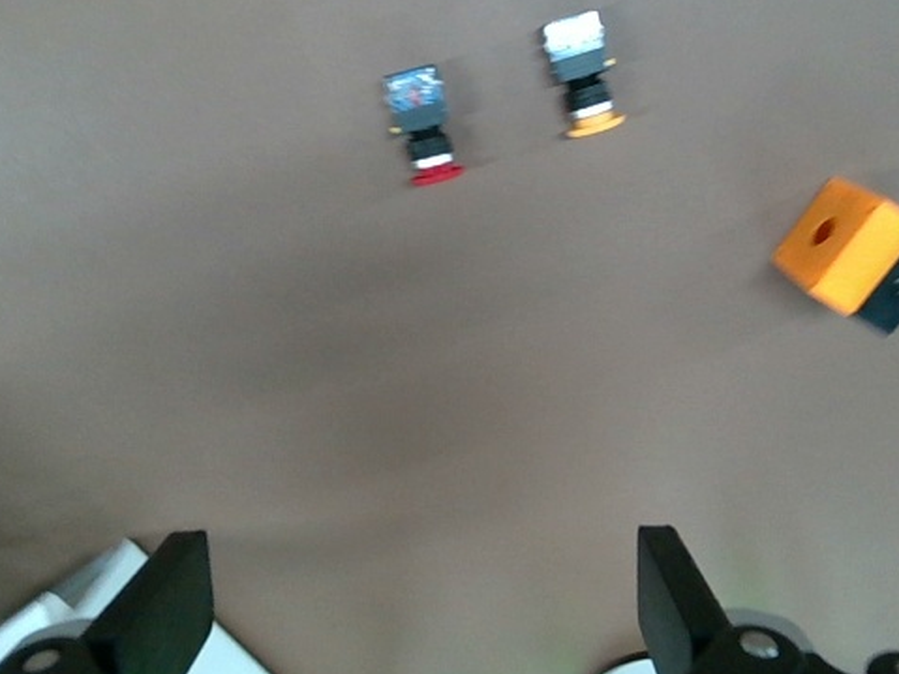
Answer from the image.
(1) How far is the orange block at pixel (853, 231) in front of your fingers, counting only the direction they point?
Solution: ~30.3cm
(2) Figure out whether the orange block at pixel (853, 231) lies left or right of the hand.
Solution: Right
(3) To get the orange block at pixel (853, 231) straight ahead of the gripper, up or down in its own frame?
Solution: Up
